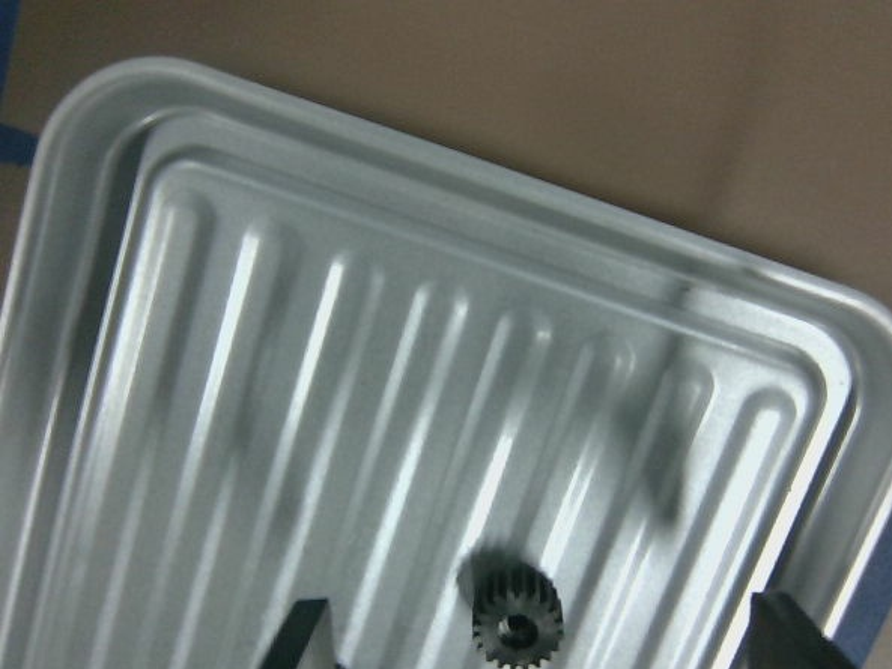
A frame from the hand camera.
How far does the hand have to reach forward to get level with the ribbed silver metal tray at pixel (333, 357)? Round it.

0.01 metres forward.

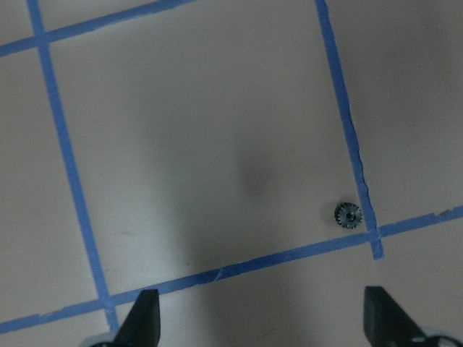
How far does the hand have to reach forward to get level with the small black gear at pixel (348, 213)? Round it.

0.13 metres forward.

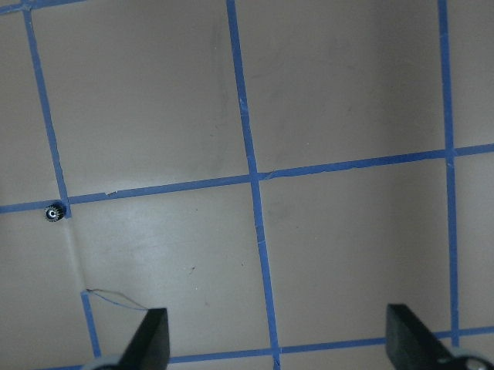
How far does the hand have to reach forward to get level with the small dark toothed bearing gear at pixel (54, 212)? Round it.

0.30 metres forward.

